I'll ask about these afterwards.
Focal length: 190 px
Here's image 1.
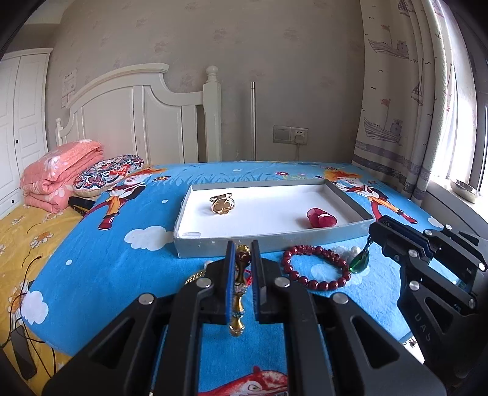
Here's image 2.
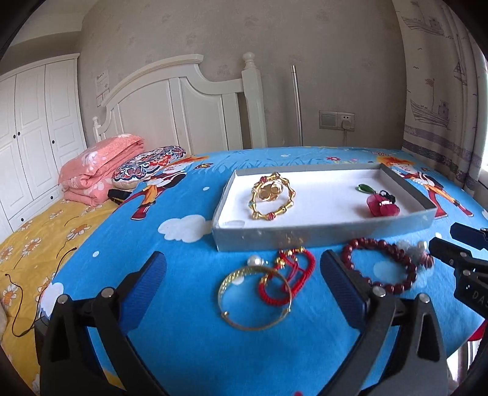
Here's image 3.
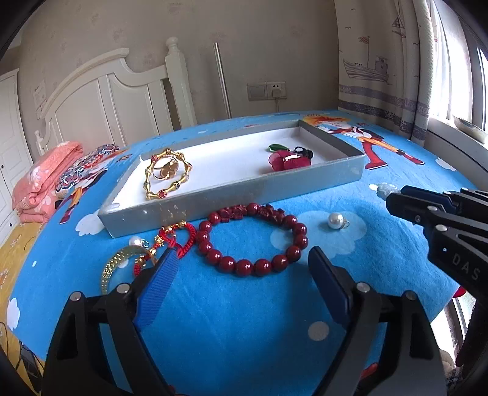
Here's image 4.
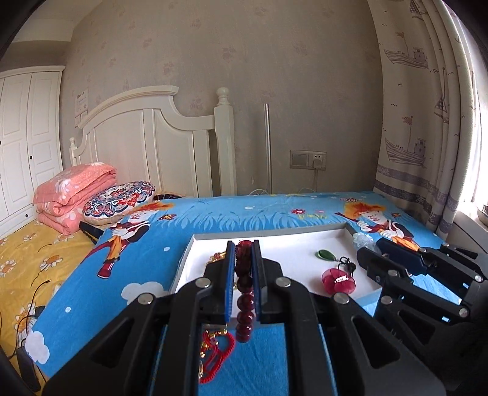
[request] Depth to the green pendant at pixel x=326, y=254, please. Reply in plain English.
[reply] Roughly 28.2cm.
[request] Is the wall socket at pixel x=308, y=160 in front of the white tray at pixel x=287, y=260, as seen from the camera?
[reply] Nope.
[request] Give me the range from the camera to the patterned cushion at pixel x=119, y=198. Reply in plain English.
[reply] Somewhere near 65.8cm.
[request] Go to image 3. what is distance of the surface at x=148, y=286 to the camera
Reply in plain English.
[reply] 7.3cm, roughly.
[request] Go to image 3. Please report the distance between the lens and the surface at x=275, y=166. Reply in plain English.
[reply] The surface at x=275, y=166 sits about 20.4cm away.
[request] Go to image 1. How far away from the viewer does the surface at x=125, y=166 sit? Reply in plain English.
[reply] Roughly 67.5cm from the viewpoint.
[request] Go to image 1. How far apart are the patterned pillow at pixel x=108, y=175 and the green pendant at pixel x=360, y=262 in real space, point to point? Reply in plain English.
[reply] approx 82.0cm
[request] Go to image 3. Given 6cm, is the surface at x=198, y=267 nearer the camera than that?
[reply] Nope.
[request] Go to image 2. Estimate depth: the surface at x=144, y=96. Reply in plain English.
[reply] The depth is 96.7cm.
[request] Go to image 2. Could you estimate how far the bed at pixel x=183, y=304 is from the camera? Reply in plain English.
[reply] Roughly 14.3cm.
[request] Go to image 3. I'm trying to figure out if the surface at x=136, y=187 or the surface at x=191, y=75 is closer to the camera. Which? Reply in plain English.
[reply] The surface at x=136, y=187, I think.
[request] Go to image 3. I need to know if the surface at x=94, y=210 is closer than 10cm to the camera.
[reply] Nope.
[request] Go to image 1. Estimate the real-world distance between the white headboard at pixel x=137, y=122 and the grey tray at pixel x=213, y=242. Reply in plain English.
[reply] They're about 102.9cm apart.
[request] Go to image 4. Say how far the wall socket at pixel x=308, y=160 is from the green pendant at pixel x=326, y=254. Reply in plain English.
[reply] Just about 65.3cm.
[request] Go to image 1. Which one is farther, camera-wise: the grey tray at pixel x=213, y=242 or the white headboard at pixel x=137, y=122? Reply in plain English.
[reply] The white headboard is more distant.
